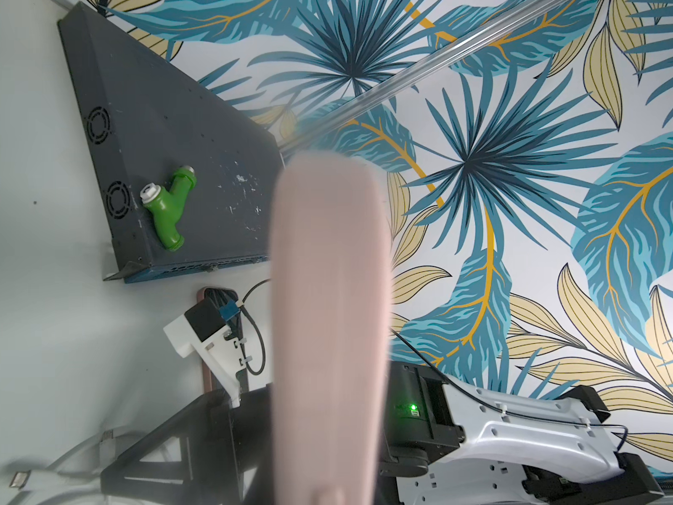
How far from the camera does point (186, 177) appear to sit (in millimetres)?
321

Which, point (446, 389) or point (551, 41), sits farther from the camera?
point (551, 41)

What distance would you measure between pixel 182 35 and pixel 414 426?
582 millimetres

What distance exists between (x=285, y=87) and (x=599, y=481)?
78.3cm

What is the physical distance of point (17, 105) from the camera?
23.0 centimetres

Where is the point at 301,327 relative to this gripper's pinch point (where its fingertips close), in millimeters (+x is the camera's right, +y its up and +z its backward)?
(2, 35, 35)

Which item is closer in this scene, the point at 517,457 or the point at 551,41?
the point at 517,457

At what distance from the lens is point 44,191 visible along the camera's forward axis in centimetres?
23.2

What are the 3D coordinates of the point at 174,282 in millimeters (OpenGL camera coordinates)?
(-205, -35, -338)

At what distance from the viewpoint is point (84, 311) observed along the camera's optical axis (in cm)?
23.4

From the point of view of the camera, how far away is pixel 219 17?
0.424 m

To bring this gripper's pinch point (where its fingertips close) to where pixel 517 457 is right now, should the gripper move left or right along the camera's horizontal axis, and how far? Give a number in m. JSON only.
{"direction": "right", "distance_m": 0.197}

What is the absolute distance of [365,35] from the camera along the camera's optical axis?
592mm

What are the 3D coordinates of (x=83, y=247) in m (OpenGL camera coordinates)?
(-0.244, 0.005, -0.250)

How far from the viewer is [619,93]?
0.664 metres

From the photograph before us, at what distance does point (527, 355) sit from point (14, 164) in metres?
0.935

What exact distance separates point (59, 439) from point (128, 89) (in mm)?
329

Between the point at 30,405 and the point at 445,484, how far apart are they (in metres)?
0.281

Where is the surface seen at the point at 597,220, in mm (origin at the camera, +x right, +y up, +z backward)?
(568, 67, -676)

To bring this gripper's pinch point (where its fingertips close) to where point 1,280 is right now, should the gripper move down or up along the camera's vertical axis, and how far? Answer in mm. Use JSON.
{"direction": "up", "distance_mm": 30}

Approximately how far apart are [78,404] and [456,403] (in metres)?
0.338

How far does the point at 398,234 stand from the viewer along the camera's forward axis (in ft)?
2.613

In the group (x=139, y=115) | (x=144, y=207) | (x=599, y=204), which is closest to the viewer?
(x=144, y=207)

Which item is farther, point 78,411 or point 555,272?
point 555,272

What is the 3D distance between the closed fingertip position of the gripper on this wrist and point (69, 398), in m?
0.242

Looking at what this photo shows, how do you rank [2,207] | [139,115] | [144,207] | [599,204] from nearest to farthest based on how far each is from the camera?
[2,207], [144,207], [139,115], [599,204]

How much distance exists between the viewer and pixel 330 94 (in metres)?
0.733
